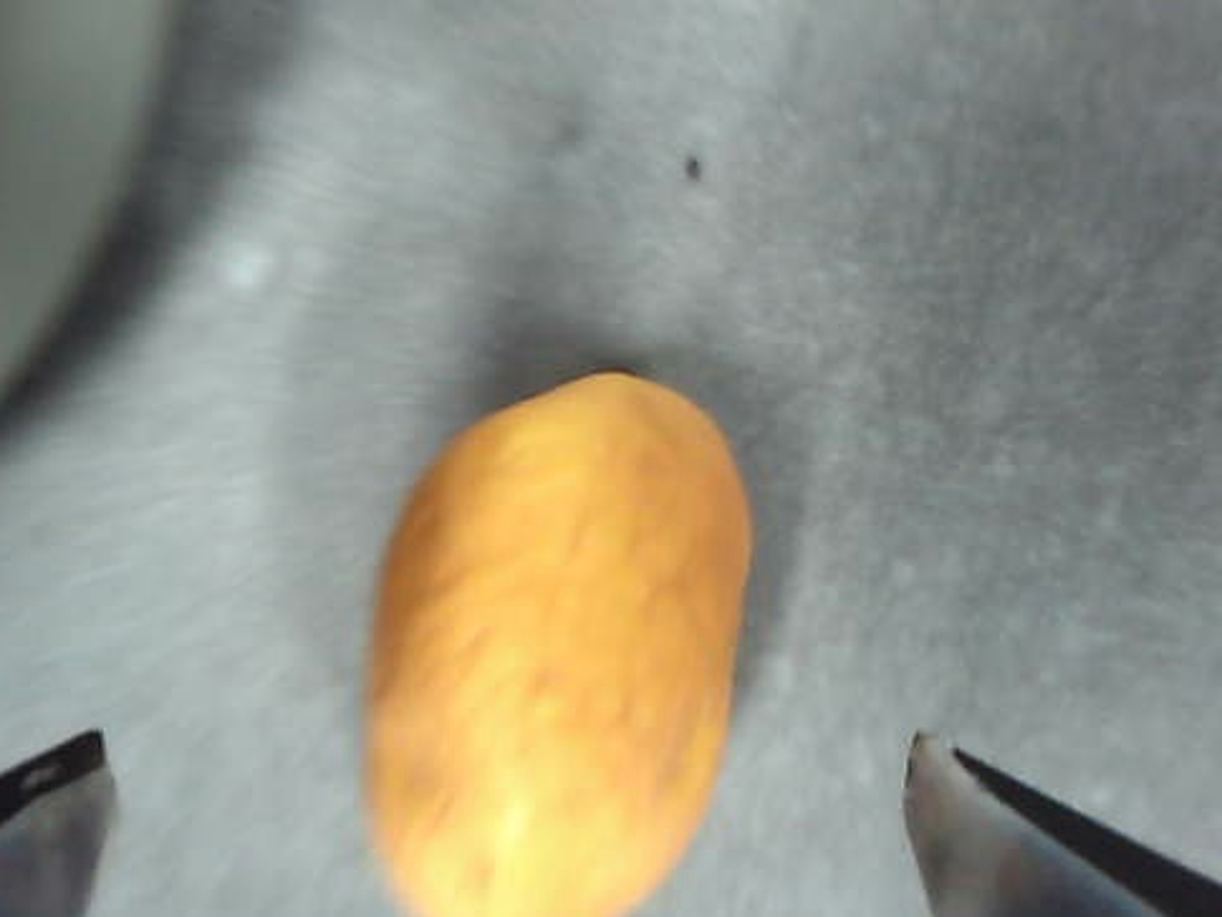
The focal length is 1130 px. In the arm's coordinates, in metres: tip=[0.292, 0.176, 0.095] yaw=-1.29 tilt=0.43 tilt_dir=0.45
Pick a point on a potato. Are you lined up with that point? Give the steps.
Potato: pixel (556, 660)
Going straight down, the gripper lands at: (523, 742)
Offset right in the image ≈ 0.004 m
Offset up in the image ≈ 0.011 m
Image right, in the arm's axes = (cos(yaw), sin(yaw)) = (cos(-1.29), sin(-1.29)) = (0.277, -0.961)
Image up, in the arm's axes = (-sin(yaw), cos(yaw)) = (0.961, 0.277)
Move = offset right × image right + offset up × image up = 0.004 × (0.277, -0.961) + 0.011 × (0.961, 0.277) = (0.012, -0.001) m
New position = tip + move = (0.292, 0.176) + (0.012, -0.001) = (0.304, 0.175) m
Length of the move = √(0.012² + (-0.001)²) = 0.012 m
Lined up (within 0.02 m)? 0.012 < 0.02, so yes
